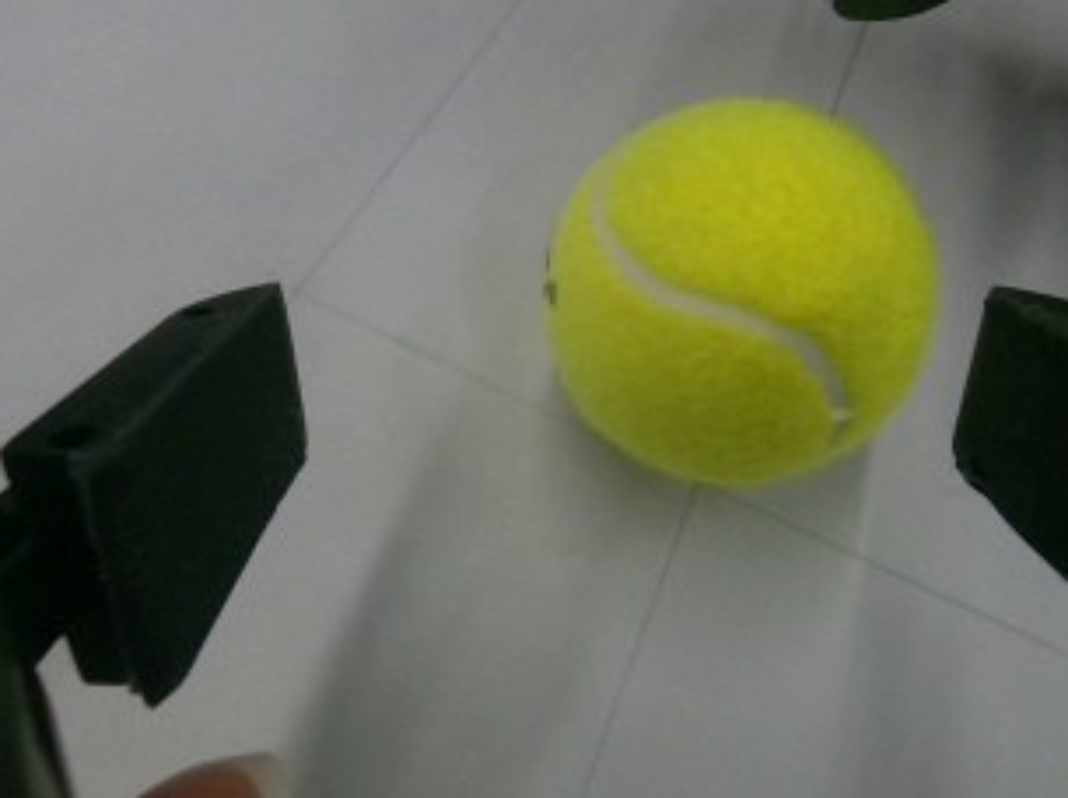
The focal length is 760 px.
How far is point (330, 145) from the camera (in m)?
0.179
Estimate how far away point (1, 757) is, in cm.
4.2
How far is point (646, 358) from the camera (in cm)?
11.3
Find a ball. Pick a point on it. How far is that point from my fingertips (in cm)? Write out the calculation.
Where the fingertips would meet: pixel (614, 356), depth ≈ 10.8 cm
Ball: pixel (740, 292), depth ≈ 10.7 cm
Ahead = object depth − fingertip depth = 10.7 − 10.8 = -0.1 cm
Right of the fingertips ≈ 1.8 cm
Down from the fingertips ≈ -0.9 cm
Total distance = √(ahead² + right² + down²) = √((-0.1)² + 1.8² + (-0.9)²) = 2.0 cm
